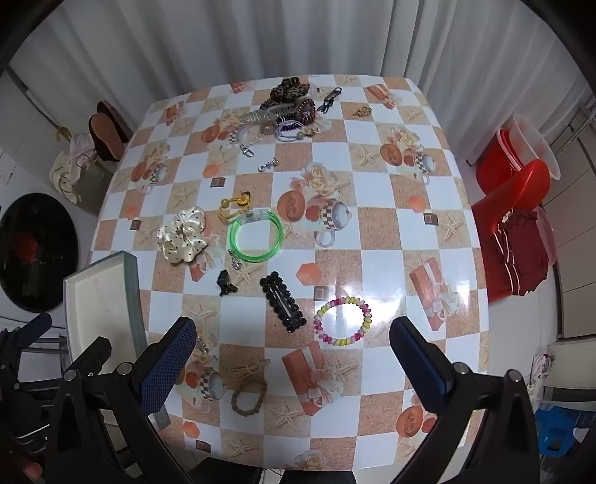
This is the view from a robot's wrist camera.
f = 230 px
<question>What's the distance from my viewpoint to point x=256, y=342 (cm)?</question>
<answer>28.3</answer>
<question>Does point x=279, y=88 sit beyond the 20 cm mark from the camera?</question>
<answer>yes</answer>
<question>Which is closer: point x=216, y=420, point x=237, y=99?</question>
<answer>point x=216, y=420</answer>
<question>Camera-to-point x=298, y=117 range (cm)?</question>
<answer>37.0</answer>
